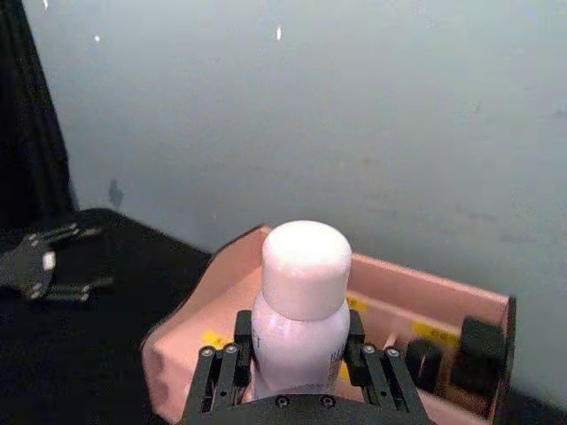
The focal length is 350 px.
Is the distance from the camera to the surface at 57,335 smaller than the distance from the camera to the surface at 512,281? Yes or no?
no
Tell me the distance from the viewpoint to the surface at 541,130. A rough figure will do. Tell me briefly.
Looks like 30 centimetres.
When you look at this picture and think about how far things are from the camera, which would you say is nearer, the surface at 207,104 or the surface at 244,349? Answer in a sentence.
The surface at 244,349 is the nearer one.
